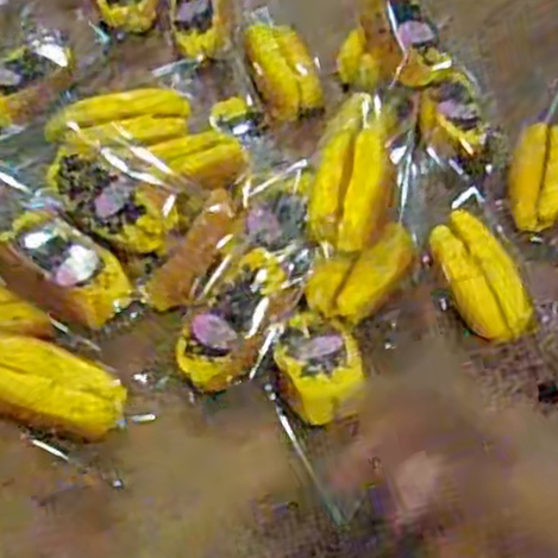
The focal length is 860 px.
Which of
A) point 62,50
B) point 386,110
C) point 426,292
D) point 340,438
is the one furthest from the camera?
point 62,50

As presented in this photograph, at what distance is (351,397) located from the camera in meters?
0.666

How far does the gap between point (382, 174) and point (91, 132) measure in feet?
0.864

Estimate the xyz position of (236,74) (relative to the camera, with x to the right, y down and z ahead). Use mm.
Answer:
(-47, -227, 977)

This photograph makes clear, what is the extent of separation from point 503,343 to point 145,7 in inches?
22.71

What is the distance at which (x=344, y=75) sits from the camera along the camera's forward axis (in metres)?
0.899

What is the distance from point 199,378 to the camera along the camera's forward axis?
698mm

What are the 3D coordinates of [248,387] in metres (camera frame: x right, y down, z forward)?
(-0.025, 0.088, 0.695)

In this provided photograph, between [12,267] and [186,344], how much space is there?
0.164m

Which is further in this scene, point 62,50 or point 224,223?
point 62,50

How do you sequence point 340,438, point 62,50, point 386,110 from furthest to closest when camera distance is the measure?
point 62,50 → point 386,110 → point 340,438

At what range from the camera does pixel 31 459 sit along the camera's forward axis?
68.9cm

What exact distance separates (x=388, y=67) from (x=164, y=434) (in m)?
0.431

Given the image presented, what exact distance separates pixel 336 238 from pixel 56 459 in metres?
0.288

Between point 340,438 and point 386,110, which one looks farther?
point 386,110

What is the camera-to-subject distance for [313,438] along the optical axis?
2.194 feet

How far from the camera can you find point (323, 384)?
2.197ft

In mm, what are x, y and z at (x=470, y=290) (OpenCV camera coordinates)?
(163, 10, 730)

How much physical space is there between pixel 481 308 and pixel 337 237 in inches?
5.41

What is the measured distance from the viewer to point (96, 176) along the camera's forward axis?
0.774 m

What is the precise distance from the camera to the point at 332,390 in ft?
2.189

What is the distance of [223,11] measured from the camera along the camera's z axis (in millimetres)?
996
